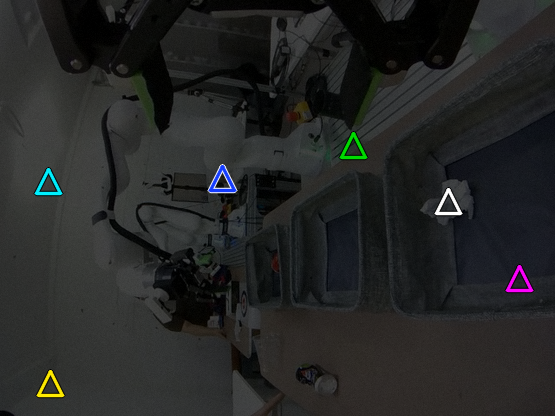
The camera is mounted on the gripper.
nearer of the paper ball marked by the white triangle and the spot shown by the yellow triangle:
paper ball marked by the white triangle
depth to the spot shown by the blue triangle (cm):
254.8
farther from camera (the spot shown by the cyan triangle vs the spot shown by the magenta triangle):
spot shown by the cyan triangle
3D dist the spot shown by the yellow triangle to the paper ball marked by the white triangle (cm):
367.6
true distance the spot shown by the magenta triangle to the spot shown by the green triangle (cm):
68.7
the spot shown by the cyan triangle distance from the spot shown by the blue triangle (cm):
190.5
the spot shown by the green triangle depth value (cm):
89.6
